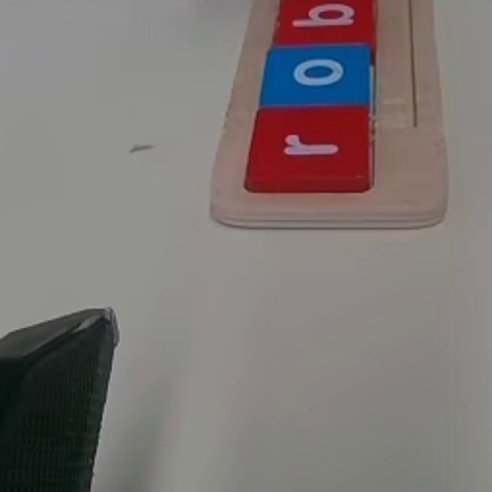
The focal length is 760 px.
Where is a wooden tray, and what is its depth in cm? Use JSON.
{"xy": [408, 199], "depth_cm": 18.6}
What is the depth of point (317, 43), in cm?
22.4
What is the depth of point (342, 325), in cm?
16.5
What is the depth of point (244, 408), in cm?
15.2
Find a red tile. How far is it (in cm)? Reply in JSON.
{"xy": [307, 151], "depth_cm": 19.2}
